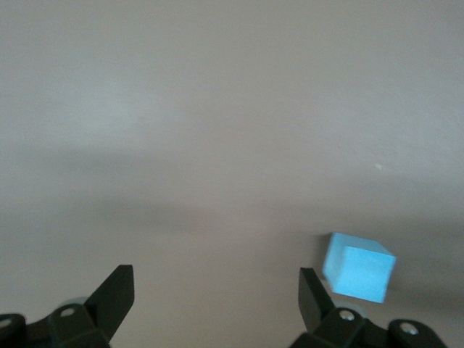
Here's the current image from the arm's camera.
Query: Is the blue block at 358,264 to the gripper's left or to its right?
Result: right
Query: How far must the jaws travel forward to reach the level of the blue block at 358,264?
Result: Roughly 15.6 centimeters.
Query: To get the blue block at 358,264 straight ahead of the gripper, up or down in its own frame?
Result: Down.
